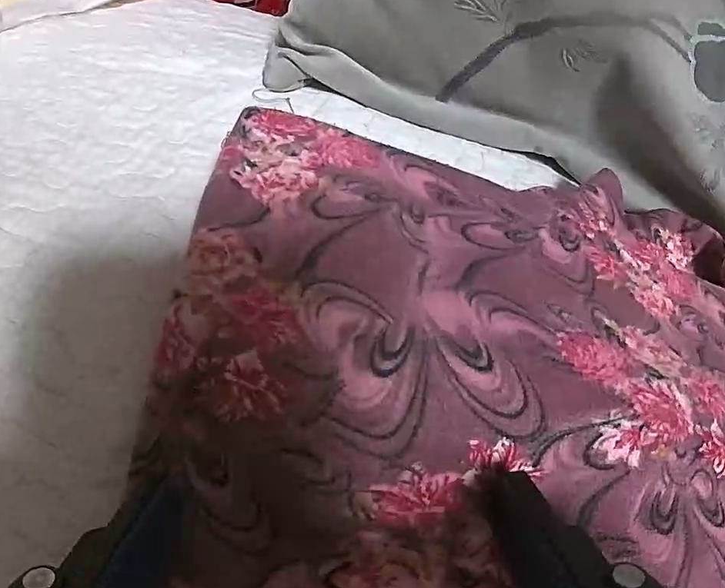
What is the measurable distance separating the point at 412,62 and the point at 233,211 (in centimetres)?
14.0

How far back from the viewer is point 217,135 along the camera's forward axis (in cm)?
21.2

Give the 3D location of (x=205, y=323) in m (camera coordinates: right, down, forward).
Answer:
(-0.045, 0.008, 0.131)

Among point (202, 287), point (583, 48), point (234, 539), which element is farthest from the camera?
point (583, 48)

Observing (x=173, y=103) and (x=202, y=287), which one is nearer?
(x=202, y=287)

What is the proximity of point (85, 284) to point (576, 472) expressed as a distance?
17.0cm

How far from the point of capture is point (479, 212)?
0.18 metres

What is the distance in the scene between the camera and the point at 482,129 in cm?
24.4

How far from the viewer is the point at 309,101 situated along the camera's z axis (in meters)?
0.24

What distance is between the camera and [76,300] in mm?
139

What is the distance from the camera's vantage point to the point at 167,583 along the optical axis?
87 millimetres

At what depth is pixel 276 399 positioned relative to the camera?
12.1 cm

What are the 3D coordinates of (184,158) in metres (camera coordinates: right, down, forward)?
(-0.080, -0.064, 0.201)

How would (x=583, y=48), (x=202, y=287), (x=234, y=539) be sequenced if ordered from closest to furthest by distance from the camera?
(x=234, y=539), (x=202, y=287), (x=583, y=48)

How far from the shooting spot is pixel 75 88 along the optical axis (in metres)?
0.22

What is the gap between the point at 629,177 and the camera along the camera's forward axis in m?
0.24

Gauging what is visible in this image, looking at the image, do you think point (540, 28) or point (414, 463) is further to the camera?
point (540, 28)

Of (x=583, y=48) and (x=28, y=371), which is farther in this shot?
(x=583, y=48)

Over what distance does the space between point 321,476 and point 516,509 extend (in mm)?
48

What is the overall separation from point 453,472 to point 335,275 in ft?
0.23

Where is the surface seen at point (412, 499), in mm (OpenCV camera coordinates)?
(13, 51, 110)

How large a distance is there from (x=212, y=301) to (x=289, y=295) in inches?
0.92

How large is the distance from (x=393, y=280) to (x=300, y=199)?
0.153 ft
